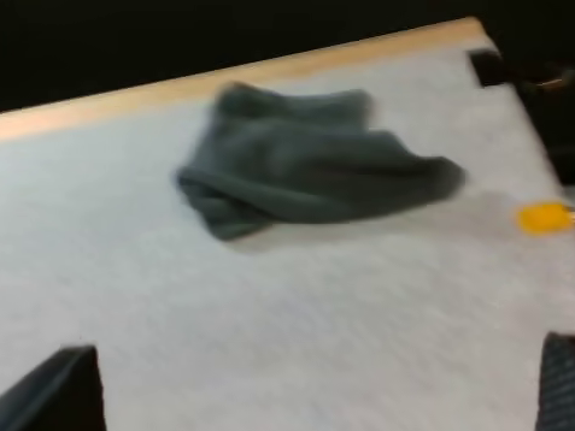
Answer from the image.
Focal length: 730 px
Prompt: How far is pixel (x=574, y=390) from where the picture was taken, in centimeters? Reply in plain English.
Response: I'd say 10.1 cm.

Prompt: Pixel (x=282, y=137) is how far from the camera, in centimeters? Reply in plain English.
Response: The camera is 60.1 cm from pixel (x=282, y=137).

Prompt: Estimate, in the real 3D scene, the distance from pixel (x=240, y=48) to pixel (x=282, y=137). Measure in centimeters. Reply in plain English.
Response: The distance is about 46.9 cm.

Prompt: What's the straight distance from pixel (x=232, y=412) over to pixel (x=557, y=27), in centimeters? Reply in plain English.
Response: I get 80.3 cm.

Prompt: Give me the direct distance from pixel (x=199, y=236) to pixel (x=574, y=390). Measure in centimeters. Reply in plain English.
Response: Estimated: 51.8 cm.

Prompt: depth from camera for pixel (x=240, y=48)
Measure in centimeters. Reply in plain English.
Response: That's 103.3 cm.

